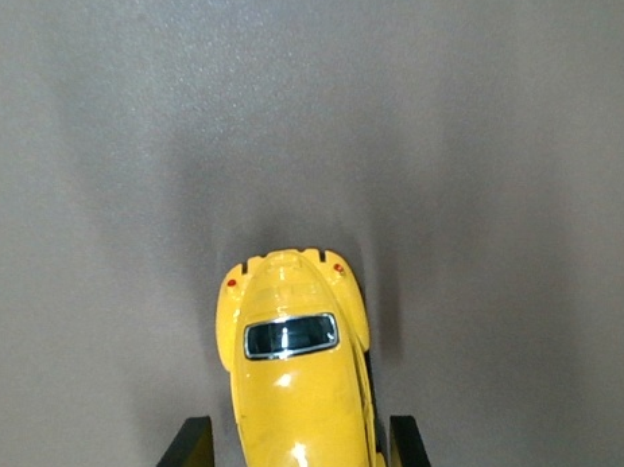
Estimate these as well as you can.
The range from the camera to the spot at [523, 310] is 17.8cm.
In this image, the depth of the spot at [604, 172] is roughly 17.2cm.
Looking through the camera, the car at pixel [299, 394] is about 14.8cm away.
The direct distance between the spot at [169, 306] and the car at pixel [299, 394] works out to 5.8cm.
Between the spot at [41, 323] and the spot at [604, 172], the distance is 19.6cm.
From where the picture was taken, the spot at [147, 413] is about 18.2cm away.
